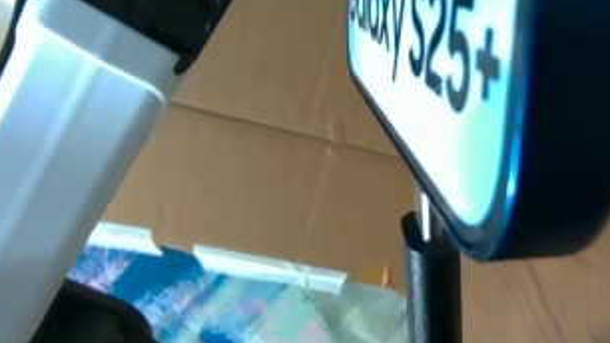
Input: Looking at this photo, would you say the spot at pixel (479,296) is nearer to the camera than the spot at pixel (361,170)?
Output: Yes.
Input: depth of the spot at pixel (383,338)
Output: Roughly 103.9 centimetres.
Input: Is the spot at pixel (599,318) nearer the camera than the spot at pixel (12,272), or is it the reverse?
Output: The spot at pixel (12,272).
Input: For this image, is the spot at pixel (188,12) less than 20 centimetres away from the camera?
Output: No.
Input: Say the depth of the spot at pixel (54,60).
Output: Roughly 24.8 centimetres.
